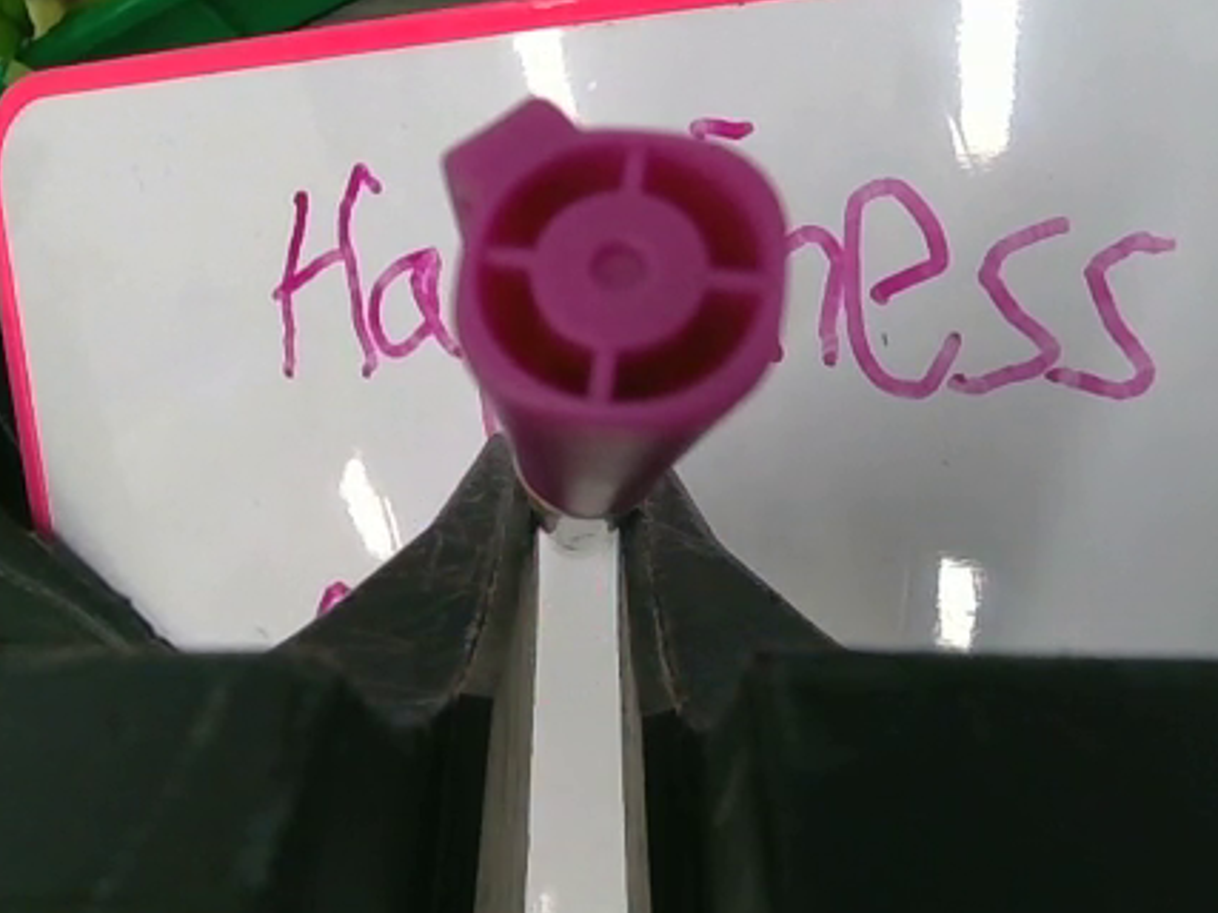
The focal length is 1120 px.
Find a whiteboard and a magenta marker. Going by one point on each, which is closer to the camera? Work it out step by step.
Whiteboard: at (1145, 369), depth ≈ 15.7 cm
Magenta marker: at (626, 252), depth ≈ 5.3 cm
Depths: 5.3 < 15.7
Answer: magenta marker
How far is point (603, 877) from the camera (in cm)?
22.0
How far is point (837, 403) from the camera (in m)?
0.178
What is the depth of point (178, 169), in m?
0.233
